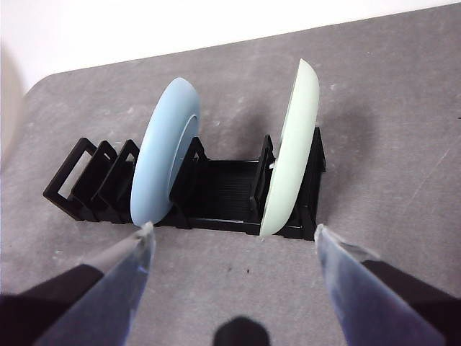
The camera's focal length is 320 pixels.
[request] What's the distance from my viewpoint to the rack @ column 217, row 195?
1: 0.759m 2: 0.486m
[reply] 2
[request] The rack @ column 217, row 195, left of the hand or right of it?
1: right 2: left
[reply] 2
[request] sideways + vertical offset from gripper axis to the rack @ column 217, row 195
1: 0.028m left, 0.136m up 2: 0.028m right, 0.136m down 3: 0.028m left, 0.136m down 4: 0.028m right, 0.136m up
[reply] 3
